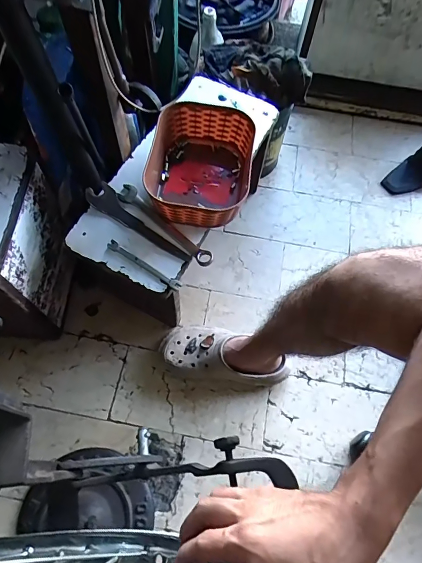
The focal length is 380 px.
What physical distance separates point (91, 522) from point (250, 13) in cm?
123.1

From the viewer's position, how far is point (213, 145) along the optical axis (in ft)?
2.237

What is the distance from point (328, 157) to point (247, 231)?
332 millimetres

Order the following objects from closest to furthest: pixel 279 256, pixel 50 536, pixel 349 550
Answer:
pixel 349 550, pixel 50 536, pixel 279 256

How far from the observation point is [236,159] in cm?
67.6

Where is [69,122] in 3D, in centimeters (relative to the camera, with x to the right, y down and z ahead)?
(-19.7, -22.2, 52.5)

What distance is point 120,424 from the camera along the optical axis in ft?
2.343

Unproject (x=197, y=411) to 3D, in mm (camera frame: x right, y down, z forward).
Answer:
(-25, 252, 729)

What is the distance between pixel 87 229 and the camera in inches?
23.94

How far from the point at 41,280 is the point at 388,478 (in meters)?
0.599

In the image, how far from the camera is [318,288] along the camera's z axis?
36.7cm

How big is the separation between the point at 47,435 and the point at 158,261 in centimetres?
40.0

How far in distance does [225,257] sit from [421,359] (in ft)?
1.996

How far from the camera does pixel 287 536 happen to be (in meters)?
0.256

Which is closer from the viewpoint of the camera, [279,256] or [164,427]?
[164,427]

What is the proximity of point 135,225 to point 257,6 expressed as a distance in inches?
35.17

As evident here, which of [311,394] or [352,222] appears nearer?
[311,394]

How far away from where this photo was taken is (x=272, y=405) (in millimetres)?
742

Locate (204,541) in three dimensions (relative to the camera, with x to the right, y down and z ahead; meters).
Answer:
(-0.005, 0.194, 0.280)

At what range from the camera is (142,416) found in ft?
2.363

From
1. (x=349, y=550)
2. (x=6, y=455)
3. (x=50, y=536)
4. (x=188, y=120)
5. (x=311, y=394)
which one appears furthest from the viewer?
(x=311, y=394)

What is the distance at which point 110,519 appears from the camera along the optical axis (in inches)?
24.44
